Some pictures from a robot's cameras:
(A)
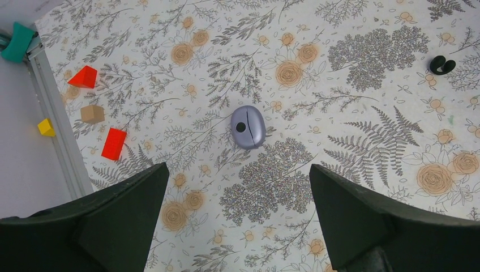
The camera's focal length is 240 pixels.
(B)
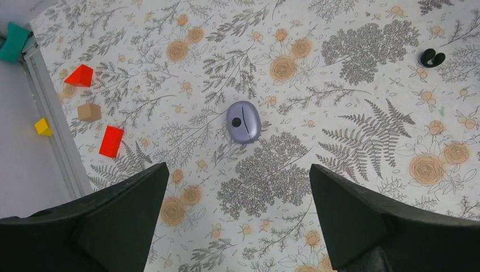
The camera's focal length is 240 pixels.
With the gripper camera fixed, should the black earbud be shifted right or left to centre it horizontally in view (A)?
left
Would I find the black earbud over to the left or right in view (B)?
right
